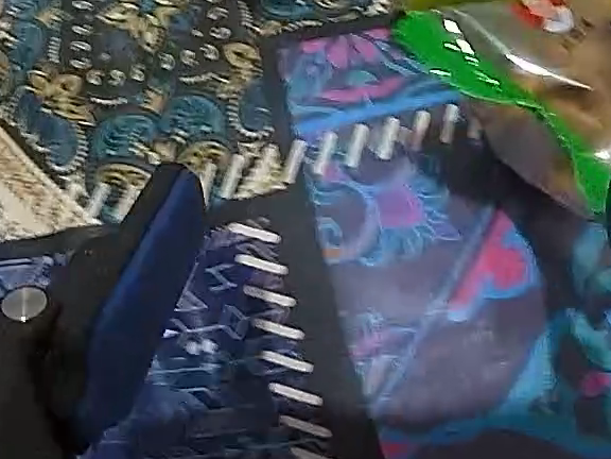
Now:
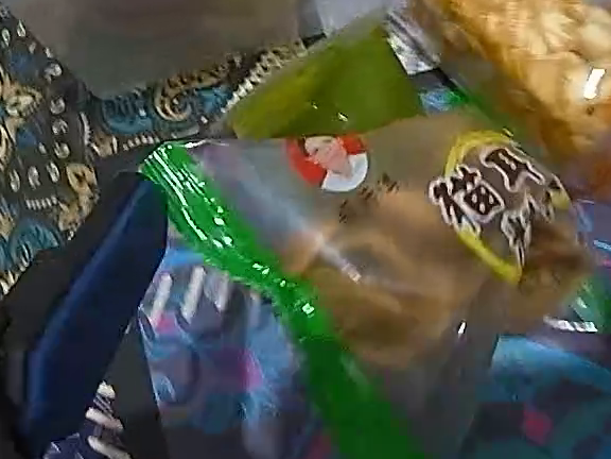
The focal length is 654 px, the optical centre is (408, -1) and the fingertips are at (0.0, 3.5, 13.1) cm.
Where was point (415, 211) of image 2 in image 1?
[606, 43]
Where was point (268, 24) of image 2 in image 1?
out of view
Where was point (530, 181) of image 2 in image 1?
out of view
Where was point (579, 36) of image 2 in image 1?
out of view
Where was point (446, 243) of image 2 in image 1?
out of view
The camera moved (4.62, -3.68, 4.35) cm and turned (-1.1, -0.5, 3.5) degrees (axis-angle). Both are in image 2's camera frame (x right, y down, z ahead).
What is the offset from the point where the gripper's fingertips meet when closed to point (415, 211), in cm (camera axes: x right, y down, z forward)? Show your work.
In image 1: (606, 43)
Lens distortion: small
Corrected for the turn = (606, 43) rotated by (1.1, 0.5, -3.5) degrees = (614, 18)
Disparity in x = 614 - 415 = 199 px
Pixels from centre = 614 - 408 = 206 px
Depth = (focal length * move right - pixels from centre * move ahead) / disparity = (654 * 4.62 - 206 * 4.35) / 199 = (3021.48 - 896.1) / 199 = 2125.38 / 199 = 10.7 cm
Right of the camera = (x - centre x) * depth / focal length = (415 - 408) * 10.7 / 654 = 0.1 cm
Down from the camera = (y - centre y) * depth / focal length = (211 - (-1)) * 10.7 / 654 = 3.5 cm
From the fingertips = (right, down, depth) - fingertips = (0.1, 3.5, 10.7) - (0.0, 3.5, 13.1) = (0.1, 0.0, -2.4) cm
Between the fingers? yes
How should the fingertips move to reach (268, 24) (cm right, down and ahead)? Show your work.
In image 1: out of view, so can't triangulate
Depth by eye ≈ 19.3 cm
Right of the camera = (x - centre x) * depth / focal length = (268 - 408) * 19.3 / 654 = -4.1 cm
Down from the camera = (y - centre y) * depth / focal length = (24 - (-1)) * 19.3 / 654 = 0.7 cm
From the fingertips = (right, down, depth) - fingertips = (-4.1, 0.7, 19.3) - (0.0, 3.5, 13.1) = (-4.1, -2.8, 6.2) cm
Between the fingers? no
